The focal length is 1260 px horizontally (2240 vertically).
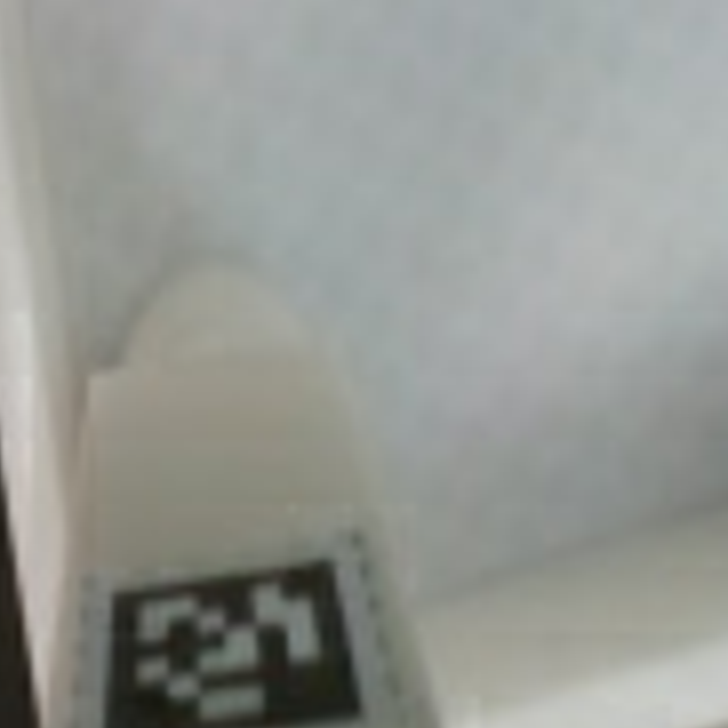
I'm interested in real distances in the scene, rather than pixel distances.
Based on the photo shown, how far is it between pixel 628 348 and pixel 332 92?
48 mm

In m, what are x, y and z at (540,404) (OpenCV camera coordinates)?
(0.025, 0.004, 0.192)

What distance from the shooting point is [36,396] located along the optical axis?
157 mm

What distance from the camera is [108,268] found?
0.587 ft

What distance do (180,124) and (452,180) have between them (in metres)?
0.04

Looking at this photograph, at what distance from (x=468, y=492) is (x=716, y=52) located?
0.157 ft

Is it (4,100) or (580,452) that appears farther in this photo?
(580,452)

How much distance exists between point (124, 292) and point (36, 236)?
15mm

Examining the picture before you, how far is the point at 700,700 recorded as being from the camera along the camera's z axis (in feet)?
0.61

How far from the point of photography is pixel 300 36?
18.0cm

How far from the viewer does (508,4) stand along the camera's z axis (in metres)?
0.18

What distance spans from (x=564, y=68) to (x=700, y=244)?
25 millimetres

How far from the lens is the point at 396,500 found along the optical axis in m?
0.19

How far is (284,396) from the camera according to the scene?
13.5 cm

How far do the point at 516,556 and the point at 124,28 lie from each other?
73 mm

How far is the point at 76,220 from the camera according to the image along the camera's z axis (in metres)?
0.18

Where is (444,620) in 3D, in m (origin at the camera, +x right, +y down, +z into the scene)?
(0.012, 0.021, 0.187)

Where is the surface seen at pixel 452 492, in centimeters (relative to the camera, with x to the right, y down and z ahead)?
(1.3, 1.1, 19.2)

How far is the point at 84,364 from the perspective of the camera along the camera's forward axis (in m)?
0.18
